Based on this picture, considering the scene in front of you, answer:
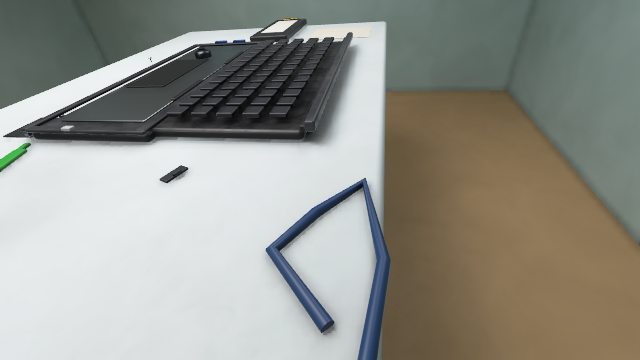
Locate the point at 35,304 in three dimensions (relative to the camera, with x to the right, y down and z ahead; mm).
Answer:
(-309, 135, 320)

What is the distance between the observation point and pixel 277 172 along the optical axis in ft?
1.591

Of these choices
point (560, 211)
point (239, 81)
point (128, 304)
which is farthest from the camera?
point (560, 211)

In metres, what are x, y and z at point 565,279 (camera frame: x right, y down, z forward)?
(0.924, 0.374, 1.109)

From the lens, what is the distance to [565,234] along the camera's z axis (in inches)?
50.19

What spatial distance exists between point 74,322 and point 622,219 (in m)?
1.859

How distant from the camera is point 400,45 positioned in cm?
248.0

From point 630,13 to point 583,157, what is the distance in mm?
666

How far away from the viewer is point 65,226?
41.9 cm

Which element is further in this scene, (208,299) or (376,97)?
(376,97)

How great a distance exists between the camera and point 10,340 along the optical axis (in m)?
0.290

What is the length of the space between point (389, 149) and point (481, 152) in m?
0.554

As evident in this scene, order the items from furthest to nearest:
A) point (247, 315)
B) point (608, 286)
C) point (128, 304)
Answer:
point (608, 286) > point (128, 304) > point (247, 315)

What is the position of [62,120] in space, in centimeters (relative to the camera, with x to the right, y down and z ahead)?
(-59.0, -13.6, 67.6)

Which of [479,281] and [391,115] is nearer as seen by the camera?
[479,281]

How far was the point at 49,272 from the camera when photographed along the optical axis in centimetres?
35.4

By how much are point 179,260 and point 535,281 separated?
4.177 ft

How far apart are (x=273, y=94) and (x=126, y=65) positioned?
0.860m

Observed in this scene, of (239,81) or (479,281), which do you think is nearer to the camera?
(239,81)

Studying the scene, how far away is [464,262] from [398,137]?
105.5 centimetres

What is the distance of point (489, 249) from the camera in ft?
4.080

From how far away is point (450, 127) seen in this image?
2102 millimetres

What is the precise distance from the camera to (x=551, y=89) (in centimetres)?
187.5
